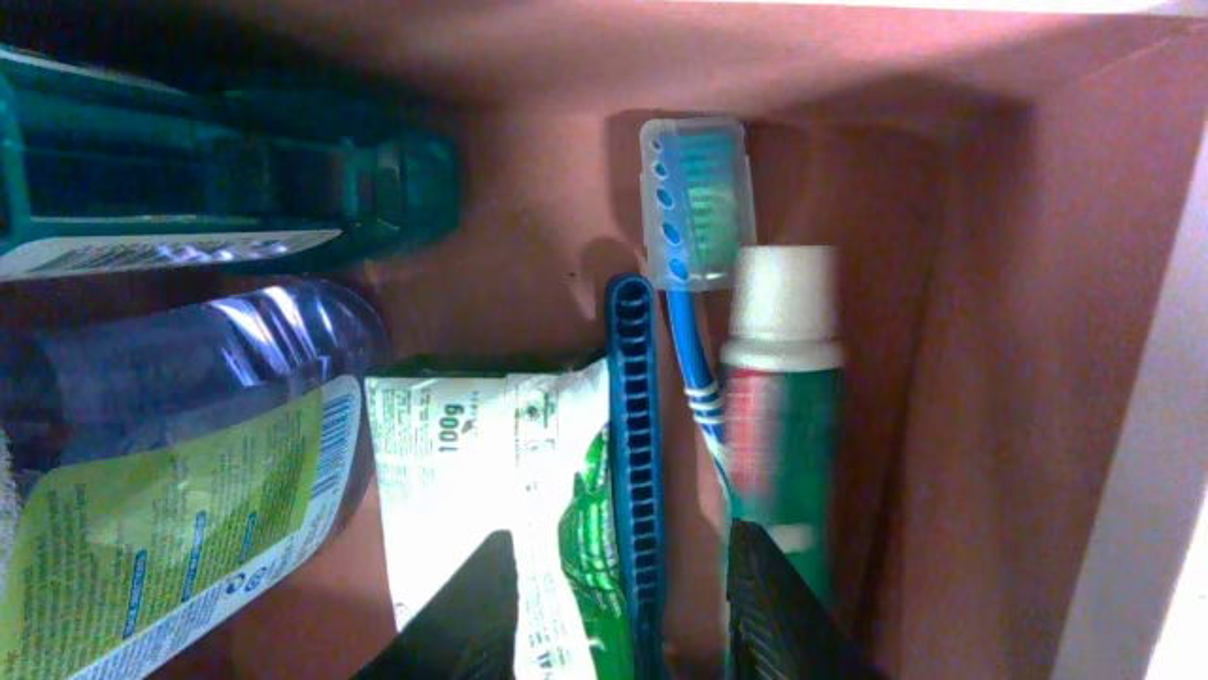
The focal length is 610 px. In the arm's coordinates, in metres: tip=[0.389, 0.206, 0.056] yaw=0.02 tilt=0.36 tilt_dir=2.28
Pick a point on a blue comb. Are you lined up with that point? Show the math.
Blue comb: at (635, 437)
Where the gripper would land: (650, 454)
Gap right in the picture ≈ -0.004 m
Gap up in the picture ≈ 0.004 m
Picture right, in the arm's axes = (cos(yaw), sin(yaw)) = (cos(0.02), sin(0.02)) = (1.000, 0.020)
Picture up, in the arm's axes = (-sin(yaw), cos(yaw)) = (-0.020, 1.000)
Move = gap right * picture right + gap up * picture up = -0.004 * (1.000, 0.020) + 0.004 * (-0.020, 1.000) = (-0.004, 0.004) m
Target = tip + move = (0.389, 0.206) + (-0.004, 0.004) = (0.385, 0.210) m
Distance to move = sqrt((-0.004)^2 + 0.004^2) = 0.006 m
Lined up (within 0.02 m)? 0.006 < 0.02, so yes
